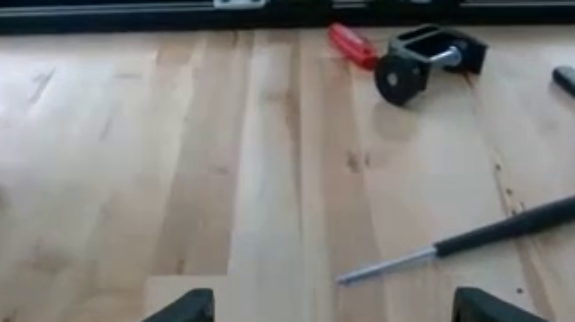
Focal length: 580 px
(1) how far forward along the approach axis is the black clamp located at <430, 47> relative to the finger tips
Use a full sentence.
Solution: The forward distance from the fingertips along the tool axis to the black clamp located at <430, 47> is 410 millimetres.
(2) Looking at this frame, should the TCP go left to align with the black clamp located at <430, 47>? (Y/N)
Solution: N
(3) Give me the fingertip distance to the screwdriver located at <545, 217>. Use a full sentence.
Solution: The distance separating the screwdriver located at <545, 217> from the fingertips is 276 millimetres.
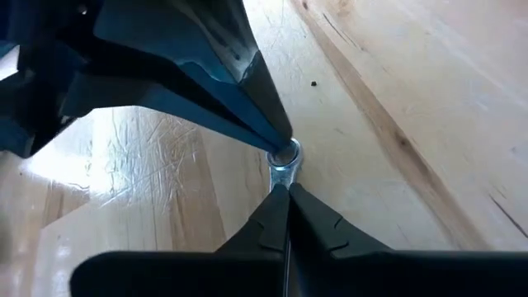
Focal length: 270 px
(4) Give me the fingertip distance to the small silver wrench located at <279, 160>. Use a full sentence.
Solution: The distance separating the small silver wrench located at <279, 160> from the fingertips is 16 millimetres.
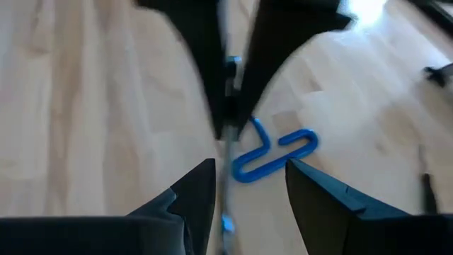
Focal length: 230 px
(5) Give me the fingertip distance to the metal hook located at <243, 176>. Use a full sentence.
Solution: The distance separating the metal hook located at <243, 176> from the fingertips is 111 millimetres.
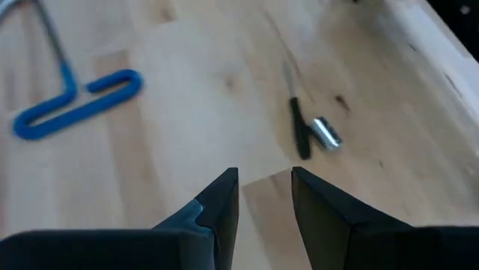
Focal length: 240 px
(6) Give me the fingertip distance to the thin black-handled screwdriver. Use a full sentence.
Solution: The distance separating the thin black-handled screwdriver from the fingertips is 111 millimetres.
